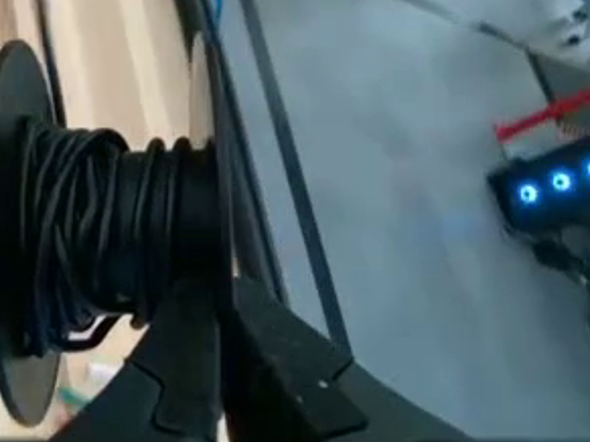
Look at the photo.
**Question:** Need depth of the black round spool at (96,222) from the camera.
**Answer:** 0.11 m

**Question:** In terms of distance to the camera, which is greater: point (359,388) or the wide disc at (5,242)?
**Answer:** the wide disc at (5,242)

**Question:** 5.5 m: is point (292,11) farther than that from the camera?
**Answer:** no

